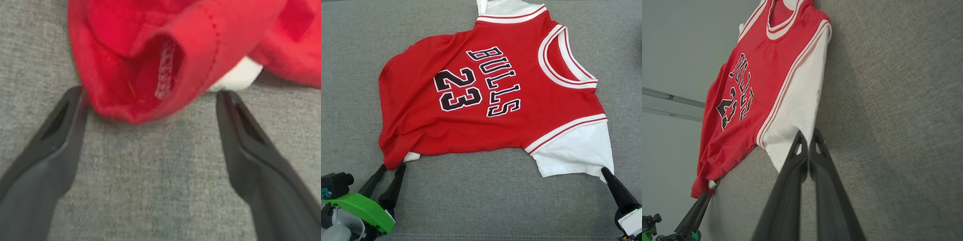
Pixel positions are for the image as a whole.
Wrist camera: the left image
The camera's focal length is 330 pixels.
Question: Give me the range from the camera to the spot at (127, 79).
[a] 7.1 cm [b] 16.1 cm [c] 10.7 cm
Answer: c

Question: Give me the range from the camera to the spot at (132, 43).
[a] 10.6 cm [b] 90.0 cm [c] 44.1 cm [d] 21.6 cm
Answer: a

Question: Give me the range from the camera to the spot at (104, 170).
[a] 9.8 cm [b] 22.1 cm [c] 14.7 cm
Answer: a

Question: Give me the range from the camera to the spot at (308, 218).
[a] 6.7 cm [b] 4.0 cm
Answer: a

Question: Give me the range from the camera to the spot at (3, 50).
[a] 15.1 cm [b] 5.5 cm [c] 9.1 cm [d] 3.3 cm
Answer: c

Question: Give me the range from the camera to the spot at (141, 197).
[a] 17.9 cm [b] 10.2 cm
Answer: b

